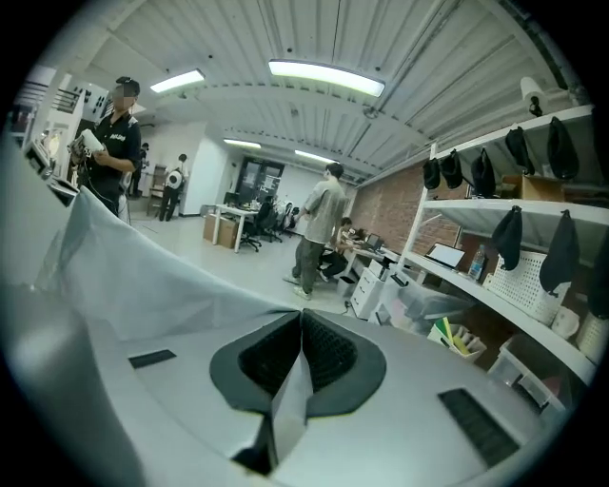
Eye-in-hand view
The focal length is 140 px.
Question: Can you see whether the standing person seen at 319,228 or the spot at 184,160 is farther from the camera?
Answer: spot at 184,160

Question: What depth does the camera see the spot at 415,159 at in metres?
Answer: 1.83

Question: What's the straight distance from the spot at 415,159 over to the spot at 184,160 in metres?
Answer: 4.62

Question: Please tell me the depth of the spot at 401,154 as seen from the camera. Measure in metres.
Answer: 2.38

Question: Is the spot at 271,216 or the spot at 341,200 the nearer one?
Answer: spot at 341,200

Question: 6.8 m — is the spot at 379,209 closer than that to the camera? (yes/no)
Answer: yes

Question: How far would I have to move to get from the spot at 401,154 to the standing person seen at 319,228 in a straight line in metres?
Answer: 2.61

